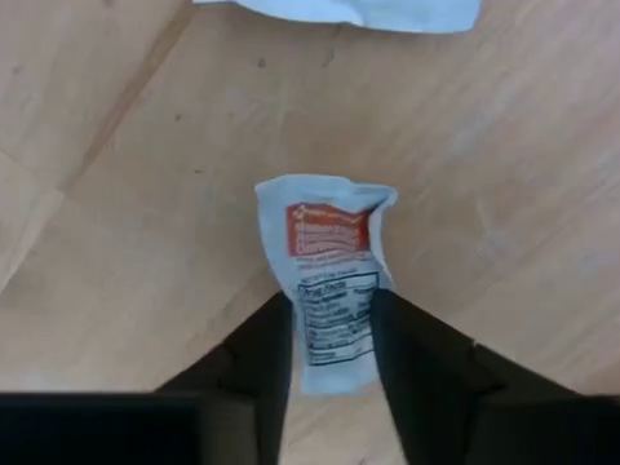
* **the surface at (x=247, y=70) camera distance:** 77 millimetres
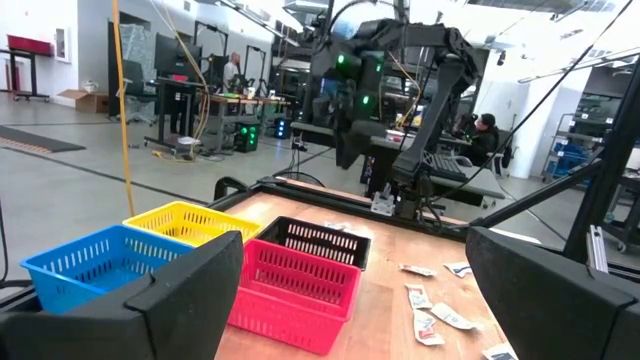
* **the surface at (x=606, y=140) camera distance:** 635 millimetres
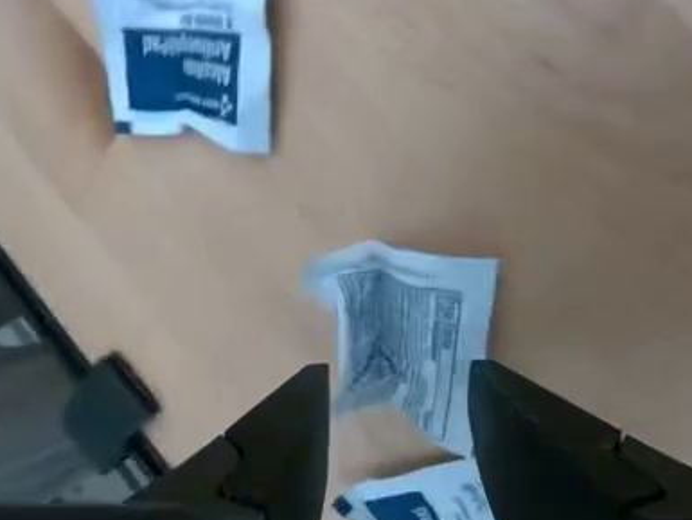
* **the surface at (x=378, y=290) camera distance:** 121 millimetres
